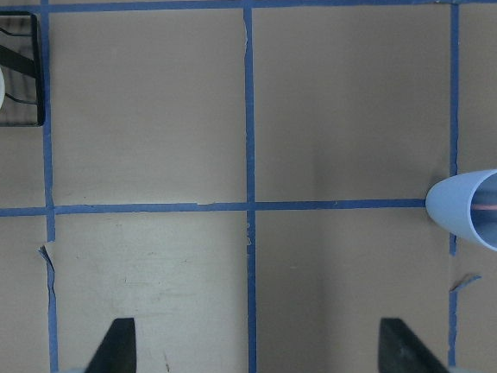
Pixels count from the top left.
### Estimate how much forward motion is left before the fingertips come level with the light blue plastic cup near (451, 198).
The light blue plastic cup near (451, 198) is 0.25 m ahead.

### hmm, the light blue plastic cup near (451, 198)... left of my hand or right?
For the light blue plastic cup near (451, 198), it's right.

